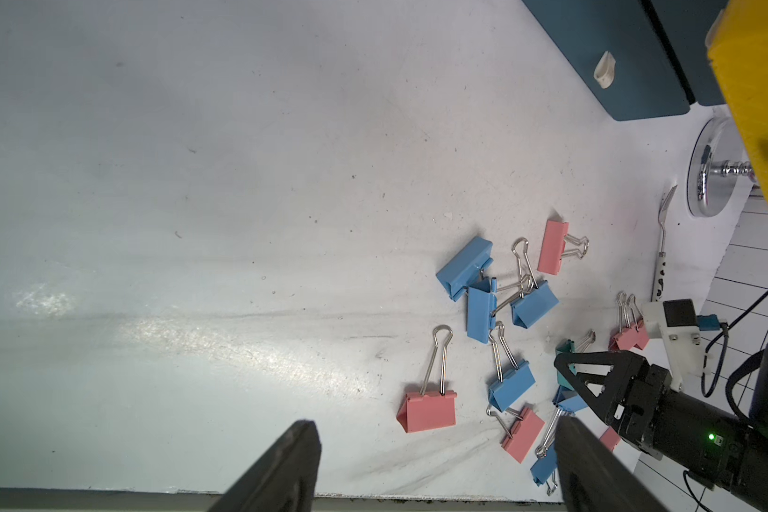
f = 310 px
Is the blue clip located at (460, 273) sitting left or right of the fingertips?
right
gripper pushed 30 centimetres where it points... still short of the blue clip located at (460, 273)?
No
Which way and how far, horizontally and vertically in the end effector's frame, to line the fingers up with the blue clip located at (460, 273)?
Right: 2.7 centimetres and down: 4.2 centimetres
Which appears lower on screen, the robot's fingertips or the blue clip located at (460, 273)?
The robot's fingertips
